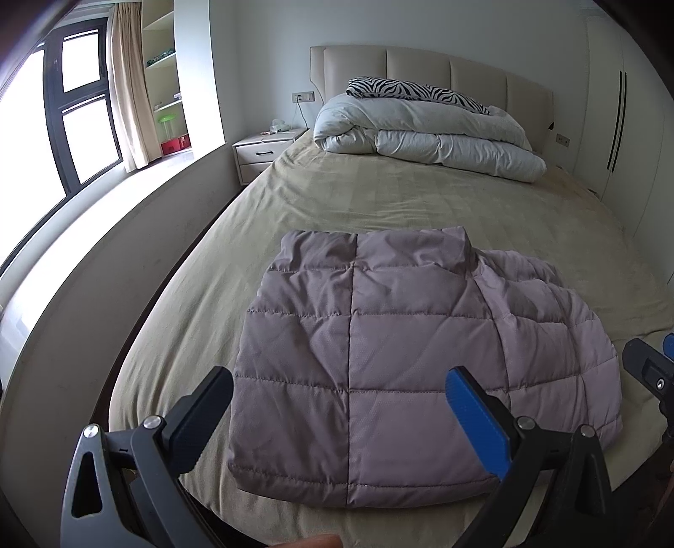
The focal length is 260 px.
1. Less than 60 cm from the camera: is that where the spot at pixel (166, 122) is?
[1] No [2] Yes
1
2. Estimate the depth separation of the spot at pixel (312, 162) relative to the spot at pixel (478, 229).
[1] 14 cm [2] 143 cm [3] 66 cm [4] 30 cm
4
3. camera distance: the spot at pixel (322, 415) less than the spot at pixel (226, 430)?
[1] No [2] Yes
2
4. Depth-wise, the spot at pixel (538, 303) or the spot at pixel (116, 304): which comes first?
[1] the spot at pixel (538, 303) [2] the spot at pixel (116, 304)
1
5. How much distance lies between the spot at pixel (166, 122) and the spot at pixel (478, 229), point to point?
[1] 218 cm [2] 107 cm
1
